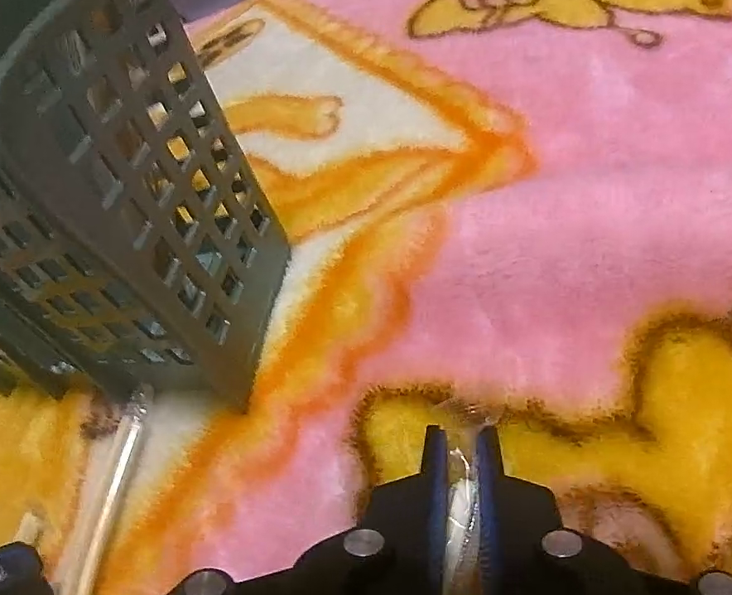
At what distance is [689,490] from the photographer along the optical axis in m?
0.09

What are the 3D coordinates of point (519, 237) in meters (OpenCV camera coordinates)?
(0.045, -0.018, 0.146)

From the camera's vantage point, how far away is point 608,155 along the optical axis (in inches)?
6.42

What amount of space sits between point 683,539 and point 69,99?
0.17 meters

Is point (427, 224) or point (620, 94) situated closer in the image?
point (427, 224)

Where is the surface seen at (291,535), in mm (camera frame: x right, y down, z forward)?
(-22, 62, 124)

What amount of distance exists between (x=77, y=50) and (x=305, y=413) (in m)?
0.11

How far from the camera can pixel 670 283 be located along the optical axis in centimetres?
12.3

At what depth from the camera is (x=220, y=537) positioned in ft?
0.43

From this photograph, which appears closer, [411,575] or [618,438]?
[411,575]

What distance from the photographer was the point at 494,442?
10.6 centimetres

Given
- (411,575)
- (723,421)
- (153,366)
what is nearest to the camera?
(411,575)

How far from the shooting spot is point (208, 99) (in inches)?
5.59

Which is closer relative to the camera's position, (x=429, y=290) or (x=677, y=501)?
(x=677, y=501)

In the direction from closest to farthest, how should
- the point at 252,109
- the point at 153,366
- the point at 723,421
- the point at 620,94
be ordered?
1. the point at 723,421
2. the point at 153,366
3. the point at 620,94
4. the point at 252,109

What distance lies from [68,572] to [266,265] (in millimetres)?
135

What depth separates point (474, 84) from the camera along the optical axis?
0.22 m

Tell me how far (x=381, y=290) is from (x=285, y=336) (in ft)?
0.12

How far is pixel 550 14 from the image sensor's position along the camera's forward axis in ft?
0.80

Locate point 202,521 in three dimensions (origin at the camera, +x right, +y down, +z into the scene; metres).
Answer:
(-0.051, 0.065, 0.135)

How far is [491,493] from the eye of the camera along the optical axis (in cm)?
9.1

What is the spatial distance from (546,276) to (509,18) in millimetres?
195

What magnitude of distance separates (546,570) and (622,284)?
8.7 cm
